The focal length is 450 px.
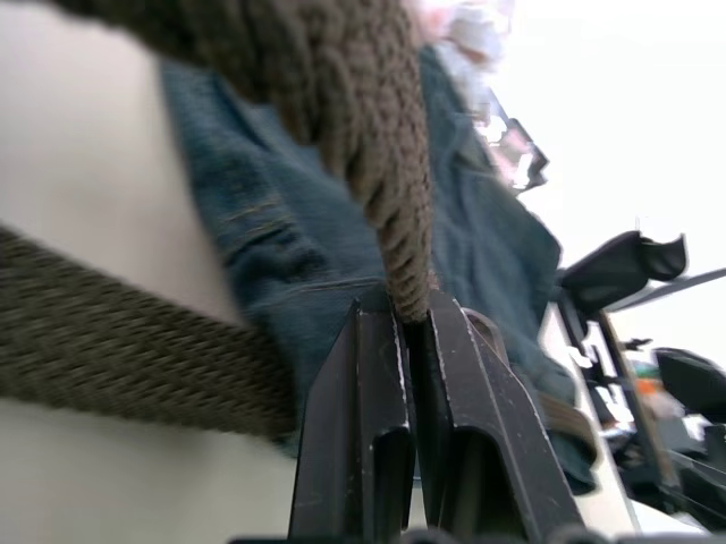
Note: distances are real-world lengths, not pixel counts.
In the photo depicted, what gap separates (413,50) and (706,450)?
0.298 meters

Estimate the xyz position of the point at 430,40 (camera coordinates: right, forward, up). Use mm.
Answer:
(89, 554, 290)

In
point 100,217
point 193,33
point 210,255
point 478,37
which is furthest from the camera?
point 478,37

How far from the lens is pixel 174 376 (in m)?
0.095

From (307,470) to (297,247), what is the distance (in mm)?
87

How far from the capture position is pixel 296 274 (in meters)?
0.133

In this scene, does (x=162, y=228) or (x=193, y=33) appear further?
(x=162, y=228)

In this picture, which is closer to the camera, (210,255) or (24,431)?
(24,431)

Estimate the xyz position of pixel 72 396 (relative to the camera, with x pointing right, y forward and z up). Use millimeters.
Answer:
(-55, 84, -24)

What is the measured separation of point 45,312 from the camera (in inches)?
3.32

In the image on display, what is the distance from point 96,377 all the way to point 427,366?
0.064 meters

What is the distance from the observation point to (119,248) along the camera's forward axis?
0.339 ft

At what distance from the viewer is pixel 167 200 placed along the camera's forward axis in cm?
12.3

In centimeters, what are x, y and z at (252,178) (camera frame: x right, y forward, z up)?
(-3.4, 14.1, 2.9)

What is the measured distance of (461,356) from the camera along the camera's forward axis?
0.067 m

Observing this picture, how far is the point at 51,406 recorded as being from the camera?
8.5 centimetres

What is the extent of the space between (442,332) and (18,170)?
0.092 m

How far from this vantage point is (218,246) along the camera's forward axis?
0.127 metres

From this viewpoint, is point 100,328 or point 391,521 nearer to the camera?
point 391,521

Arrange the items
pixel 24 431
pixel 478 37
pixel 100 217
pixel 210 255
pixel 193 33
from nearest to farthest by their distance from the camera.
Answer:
pixel 193 33
pixel 24 431
pixel 100 217
pixel 210 255
pixel 478 37

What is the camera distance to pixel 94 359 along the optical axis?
0.086 m

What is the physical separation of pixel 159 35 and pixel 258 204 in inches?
3.64

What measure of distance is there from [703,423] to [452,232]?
18.5 cm
